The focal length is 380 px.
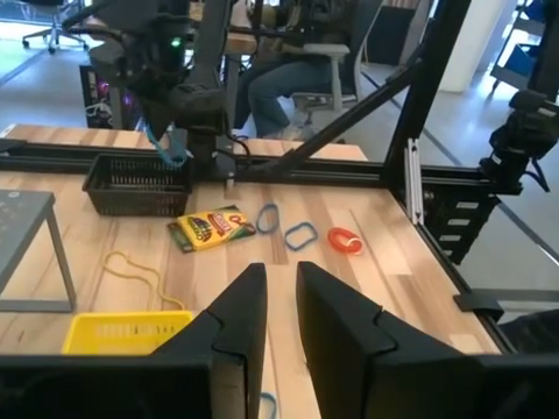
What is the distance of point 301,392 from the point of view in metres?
0.377

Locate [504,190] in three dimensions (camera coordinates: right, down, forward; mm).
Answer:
(453, -39, 793)

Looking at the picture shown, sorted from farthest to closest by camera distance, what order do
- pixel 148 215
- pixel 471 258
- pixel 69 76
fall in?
pixel 69 76 → pixel 471 258 → pixel 148 215

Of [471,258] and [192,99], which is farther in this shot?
[471,258]

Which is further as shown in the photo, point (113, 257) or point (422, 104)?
point (422, 104)

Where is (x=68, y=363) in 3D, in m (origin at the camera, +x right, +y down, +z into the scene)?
(-0.020, 0.014, 0.033)

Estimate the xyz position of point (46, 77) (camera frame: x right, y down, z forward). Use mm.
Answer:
(-2132, -1209, 3271)

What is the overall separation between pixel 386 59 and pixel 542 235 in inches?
121.01

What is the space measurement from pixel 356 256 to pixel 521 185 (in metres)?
0.450

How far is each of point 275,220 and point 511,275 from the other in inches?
71.15

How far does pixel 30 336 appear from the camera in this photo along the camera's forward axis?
0.374 metres

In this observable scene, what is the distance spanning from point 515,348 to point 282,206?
373 mm

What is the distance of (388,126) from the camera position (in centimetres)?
309.9

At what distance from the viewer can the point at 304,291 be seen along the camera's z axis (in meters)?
0.095

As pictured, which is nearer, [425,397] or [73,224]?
[425,397]

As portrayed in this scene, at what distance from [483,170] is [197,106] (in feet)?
2.114

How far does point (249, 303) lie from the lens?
7.7 cm

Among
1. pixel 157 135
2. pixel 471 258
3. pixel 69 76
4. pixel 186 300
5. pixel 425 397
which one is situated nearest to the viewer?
pixel 425 397

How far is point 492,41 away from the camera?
168.69 inches

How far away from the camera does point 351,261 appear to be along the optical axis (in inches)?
21.93

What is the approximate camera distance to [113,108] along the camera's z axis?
1.998 meters

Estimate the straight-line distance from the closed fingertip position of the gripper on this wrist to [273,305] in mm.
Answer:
370

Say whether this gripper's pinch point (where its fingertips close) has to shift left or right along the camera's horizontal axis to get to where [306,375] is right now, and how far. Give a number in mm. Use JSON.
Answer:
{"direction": "right", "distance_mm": 26}

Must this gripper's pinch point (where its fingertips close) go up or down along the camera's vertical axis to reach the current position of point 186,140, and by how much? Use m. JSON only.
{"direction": "up", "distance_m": 0.139}

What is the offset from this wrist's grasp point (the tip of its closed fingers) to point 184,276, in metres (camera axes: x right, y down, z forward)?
(-0.125, 0.067, 0.372)

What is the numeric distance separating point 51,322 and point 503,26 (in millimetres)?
5033

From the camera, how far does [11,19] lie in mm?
4147
